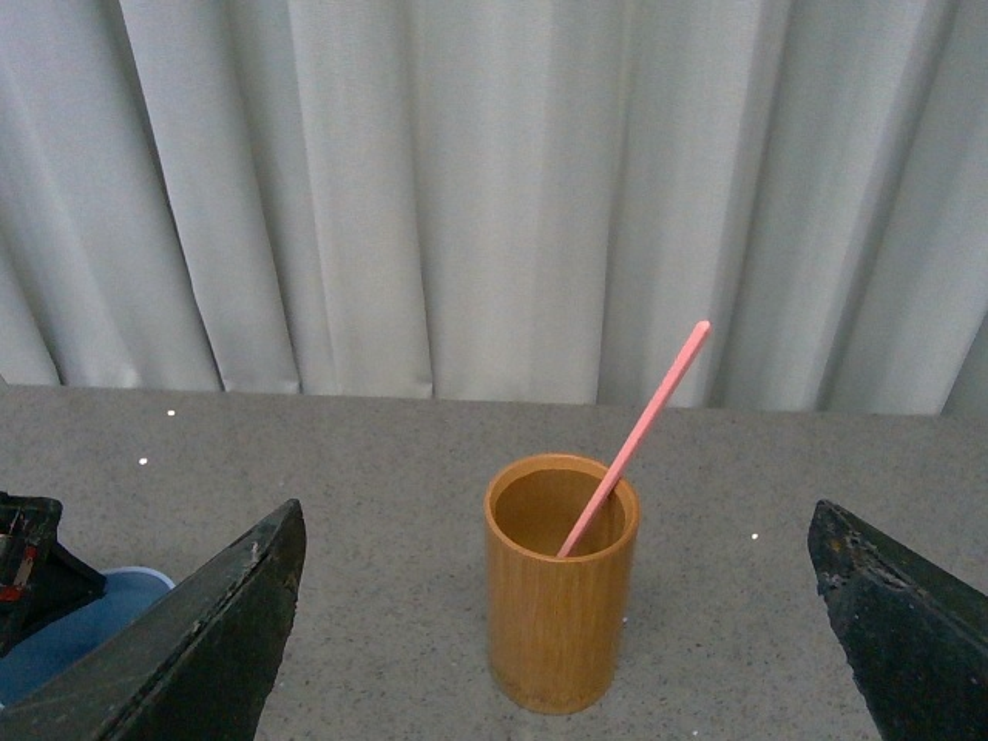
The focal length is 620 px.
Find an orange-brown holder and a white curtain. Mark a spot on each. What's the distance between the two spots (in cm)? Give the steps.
Orange-brown holder: at (559, 604), depth ≈ 30.3 cm
White curtain: at (494, 186), depth ≈ 53.2 cm
Difference across the image ≈ 28.0 cm
Depth difference = 53.2 − 30.3 = 22.9 cm
Straight-line distance = √(difference across the image² + depth difference²) = √(28.0² + 22.9²) = 36.2 cm
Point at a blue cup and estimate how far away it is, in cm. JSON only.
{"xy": [68, 633], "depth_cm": 31.7}
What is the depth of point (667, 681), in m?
0.371
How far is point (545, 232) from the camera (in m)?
0.538
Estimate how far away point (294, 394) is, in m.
0.643
